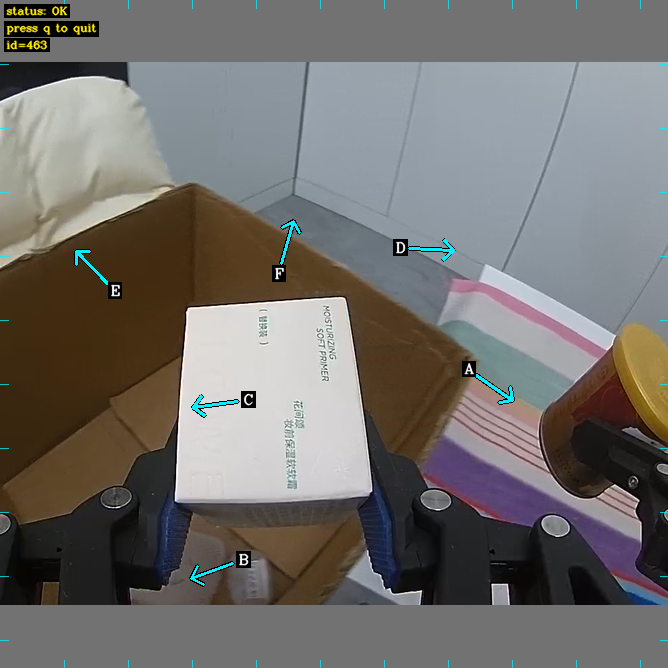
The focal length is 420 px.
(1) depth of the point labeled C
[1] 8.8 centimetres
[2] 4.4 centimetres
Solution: [1]
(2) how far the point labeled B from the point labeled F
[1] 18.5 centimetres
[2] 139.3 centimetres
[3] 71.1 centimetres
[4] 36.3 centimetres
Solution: [2]
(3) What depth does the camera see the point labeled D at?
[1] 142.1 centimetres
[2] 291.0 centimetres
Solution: [1]
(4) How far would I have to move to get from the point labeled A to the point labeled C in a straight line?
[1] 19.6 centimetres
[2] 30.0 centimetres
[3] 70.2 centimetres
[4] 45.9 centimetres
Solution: [4]
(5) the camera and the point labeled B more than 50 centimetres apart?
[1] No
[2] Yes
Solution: [1]
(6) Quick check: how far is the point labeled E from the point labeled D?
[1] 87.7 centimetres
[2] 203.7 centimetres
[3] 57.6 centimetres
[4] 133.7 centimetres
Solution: [4]
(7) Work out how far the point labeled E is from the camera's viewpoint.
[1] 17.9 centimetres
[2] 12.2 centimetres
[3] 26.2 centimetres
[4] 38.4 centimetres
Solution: [3]
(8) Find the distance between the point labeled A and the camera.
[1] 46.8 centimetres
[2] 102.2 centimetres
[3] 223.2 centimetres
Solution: [1]
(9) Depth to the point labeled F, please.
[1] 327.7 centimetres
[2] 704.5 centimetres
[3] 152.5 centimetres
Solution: [3]
